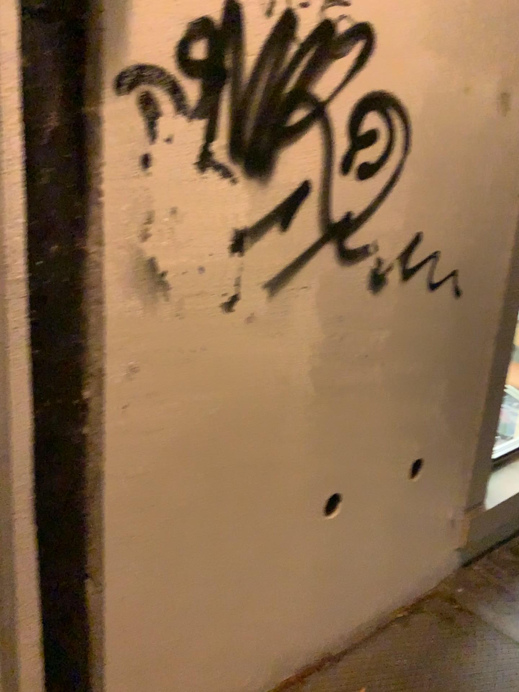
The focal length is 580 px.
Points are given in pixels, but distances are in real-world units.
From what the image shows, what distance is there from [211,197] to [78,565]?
74 cm

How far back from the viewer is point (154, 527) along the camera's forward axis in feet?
3.81

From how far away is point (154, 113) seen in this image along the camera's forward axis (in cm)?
95

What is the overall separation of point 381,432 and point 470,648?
0.79 m

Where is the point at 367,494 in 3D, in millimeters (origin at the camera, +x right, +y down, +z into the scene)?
(313, 448, 1655)

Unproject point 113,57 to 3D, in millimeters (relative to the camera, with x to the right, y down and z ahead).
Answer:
(-231, -449, 921)

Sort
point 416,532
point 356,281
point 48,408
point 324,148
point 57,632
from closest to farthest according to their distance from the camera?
point 48,408
point 57,632
point 324,148
point 356,281
point 416,532

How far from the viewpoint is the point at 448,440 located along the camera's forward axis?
1.90 metres

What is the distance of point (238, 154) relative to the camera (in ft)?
3.53

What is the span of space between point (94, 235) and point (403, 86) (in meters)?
0.81

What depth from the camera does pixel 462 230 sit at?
1.64 m

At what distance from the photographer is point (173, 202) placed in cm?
102

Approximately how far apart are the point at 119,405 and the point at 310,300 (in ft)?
1.61

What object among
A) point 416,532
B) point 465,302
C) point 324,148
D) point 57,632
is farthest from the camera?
point 416,532

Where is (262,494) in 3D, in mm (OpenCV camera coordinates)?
(9, 367, 1355)

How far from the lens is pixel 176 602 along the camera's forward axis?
124 cm

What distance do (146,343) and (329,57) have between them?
681 millimetres

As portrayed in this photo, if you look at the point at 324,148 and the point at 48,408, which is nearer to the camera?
the point at 48,408

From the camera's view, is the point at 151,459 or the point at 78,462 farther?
the point at 151,459

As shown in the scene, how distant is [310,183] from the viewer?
1216 millimetres

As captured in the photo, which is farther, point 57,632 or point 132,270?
point 57,632

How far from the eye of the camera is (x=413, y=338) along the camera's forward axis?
1.62 m

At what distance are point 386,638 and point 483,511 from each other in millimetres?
662
